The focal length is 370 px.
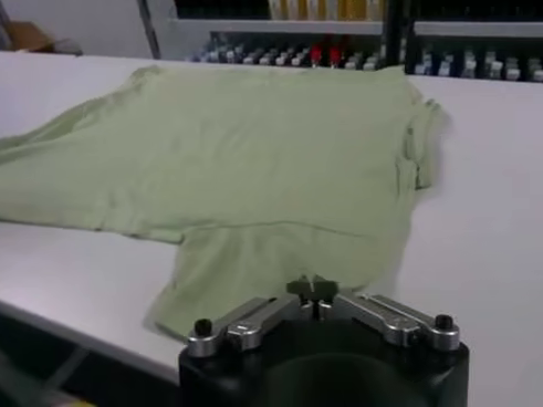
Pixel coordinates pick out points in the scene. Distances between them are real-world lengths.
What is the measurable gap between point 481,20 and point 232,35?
106.8cm

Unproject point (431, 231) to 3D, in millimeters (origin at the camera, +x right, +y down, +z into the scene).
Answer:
(155, 27, 342)

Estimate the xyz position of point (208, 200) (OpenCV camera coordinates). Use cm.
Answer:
(-7.0, -0.3, 42.0)

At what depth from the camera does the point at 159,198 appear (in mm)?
436

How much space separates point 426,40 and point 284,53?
1.871 feet

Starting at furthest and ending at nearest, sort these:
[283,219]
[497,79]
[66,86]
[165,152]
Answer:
1. [497,79]
2. [66,86]
3. [165,152]
4. [283,219]

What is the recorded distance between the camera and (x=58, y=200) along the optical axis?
45.1 centimetres

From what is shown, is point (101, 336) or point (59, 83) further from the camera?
point (59, 83)

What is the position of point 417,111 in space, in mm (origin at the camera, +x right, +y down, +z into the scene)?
(210, -133, 511)

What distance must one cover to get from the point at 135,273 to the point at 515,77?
1.32 m

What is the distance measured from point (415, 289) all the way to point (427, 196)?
126 mm

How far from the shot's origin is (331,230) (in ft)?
1.16

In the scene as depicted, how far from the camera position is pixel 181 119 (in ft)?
1.92

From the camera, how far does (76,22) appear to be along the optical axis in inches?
103.00

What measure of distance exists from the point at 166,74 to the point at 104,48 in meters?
2.29

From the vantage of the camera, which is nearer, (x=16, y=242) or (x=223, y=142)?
(x=16, y=242)

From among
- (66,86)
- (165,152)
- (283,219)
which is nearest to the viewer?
(283,219)

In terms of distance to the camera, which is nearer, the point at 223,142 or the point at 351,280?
the point at 351,280

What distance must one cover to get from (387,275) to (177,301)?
0.583 feet

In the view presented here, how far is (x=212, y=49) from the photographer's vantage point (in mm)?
1721

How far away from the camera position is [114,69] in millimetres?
809

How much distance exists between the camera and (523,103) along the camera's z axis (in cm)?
50.3

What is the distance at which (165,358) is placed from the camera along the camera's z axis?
0.28 meters
